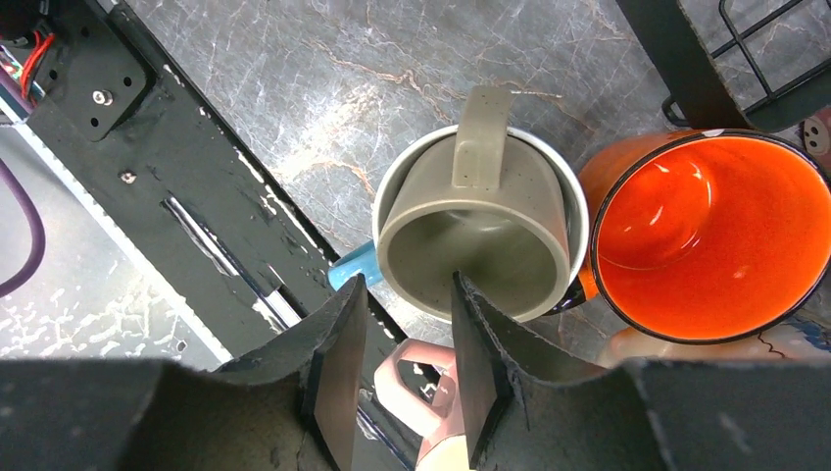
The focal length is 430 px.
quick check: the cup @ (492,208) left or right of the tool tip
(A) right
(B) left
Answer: A
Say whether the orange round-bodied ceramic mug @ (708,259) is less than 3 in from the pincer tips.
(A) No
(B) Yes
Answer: A
